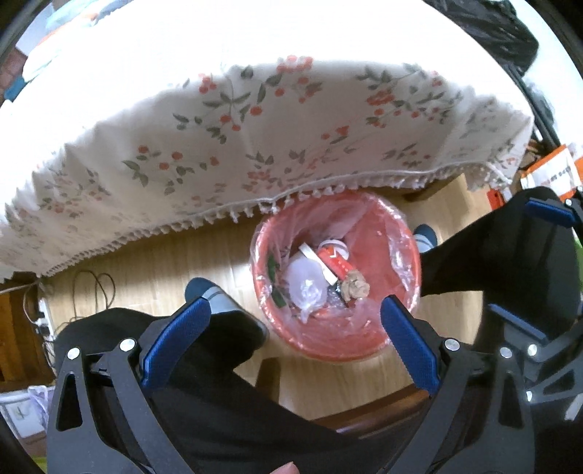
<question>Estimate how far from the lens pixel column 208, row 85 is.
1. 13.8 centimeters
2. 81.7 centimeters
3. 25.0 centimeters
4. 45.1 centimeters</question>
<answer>1</answer>
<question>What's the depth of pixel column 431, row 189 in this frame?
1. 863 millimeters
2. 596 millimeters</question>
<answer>2</answer>
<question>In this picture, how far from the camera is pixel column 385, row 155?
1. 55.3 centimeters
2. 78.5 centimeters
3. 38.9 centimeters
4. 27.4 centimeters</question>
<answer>4</answer>
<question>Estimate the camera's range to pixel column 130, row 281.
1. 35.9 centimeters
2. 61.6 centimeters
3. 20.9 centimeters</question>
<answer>2</answer>
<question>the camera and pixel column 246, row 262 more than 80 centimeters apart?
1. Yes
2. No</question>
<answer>2</answer>
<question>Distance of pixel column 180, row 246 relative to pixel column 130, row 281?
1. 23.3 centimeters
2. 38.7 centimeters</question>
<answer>1</answer>
